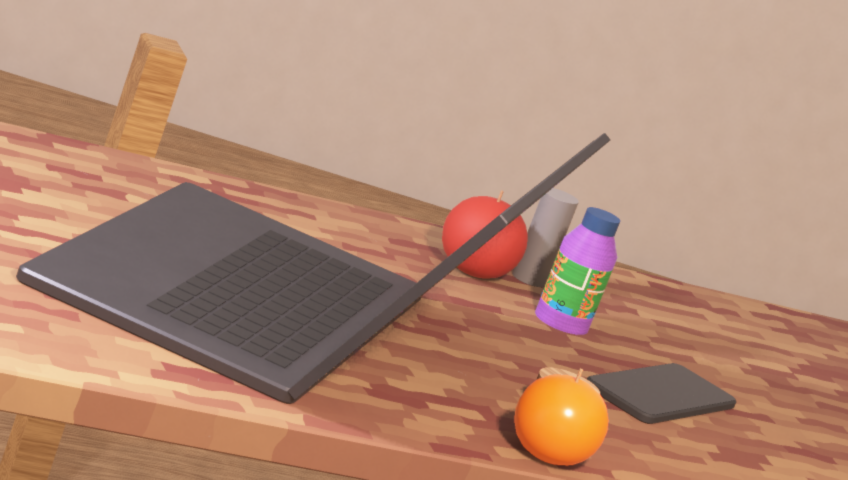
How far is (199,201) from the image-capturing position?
2069mm

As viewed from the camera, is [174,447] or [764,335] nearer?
[764,335]

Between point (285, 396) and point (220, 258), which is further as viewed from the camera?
point (220, 258)

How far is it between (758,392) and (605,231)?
19.6 centimetres

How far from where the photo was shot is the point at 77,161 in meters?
2.095

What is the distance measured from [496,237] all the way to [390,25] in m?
3.107

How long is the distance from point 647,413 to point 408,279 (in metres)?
0.231

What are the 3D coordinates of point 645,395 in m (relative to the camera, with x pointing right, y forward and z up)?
(0.176, 2.018, -0.124)

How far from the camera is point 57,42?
5.167 metres

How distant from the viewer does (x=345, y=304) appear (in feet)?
6.426

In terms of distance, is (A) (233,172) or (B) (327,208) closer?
(B) (327,208)

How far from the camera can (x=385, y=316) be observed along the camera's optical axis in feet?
5.677

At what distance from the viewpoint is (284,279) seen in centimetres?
196.3

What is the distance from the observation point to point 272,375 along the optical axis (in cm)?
177.5

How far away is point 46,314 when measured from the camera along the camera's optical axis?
5.802 ft

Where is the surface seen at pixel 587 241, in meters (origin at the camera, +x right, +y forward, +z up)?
(0.136, 2.103, -0.001)

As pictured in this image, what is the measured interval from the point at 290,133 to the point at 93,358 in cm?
356.0
